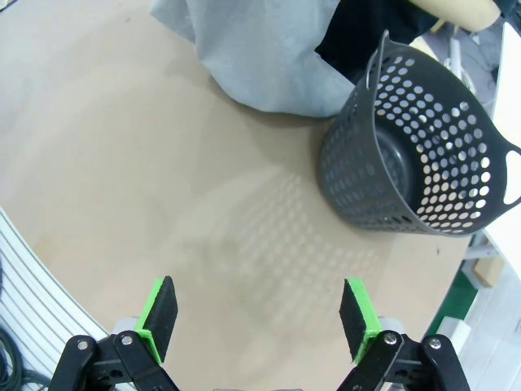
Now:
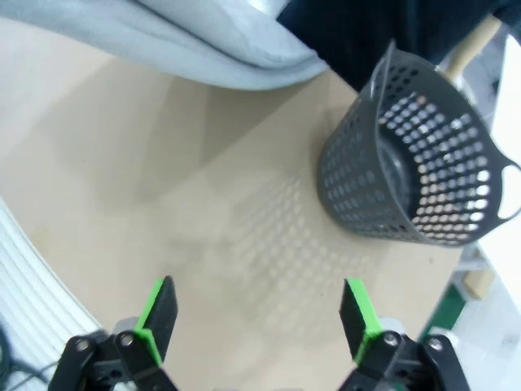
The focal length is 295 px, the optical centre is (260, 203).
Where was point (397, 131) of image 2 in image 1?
[397, 122]
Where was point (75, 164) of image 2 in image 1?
[75, 172]
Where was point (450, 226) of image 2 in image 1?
[455, 215]
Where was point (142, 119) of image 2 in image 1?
[138, 123]
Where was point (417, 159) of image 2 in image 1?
[419, 149]
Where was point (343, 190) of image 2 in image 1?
[344, 183]
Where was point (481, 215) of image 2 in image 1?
[486, 202]
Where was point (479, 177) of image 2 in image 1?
[482, 164]
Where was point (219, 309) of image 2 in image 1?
[224, 310]
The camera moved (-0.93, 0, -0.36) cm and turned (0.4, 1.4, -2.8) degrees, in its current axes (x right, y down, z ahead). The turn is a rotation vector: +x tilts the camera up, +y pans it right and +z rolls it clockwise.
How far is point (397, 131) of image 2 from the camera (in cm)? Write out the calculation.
Match in image 1: (397, 122)
Lens distortion: too large to triangulate
Depth by eye ≈ 45.2 cm
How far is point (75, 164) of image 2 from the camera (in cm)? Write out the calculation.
Match in image 1: (75, 172)
Lens distortion: too large to triangulate
Depth by eye ≈ 39.0 cm
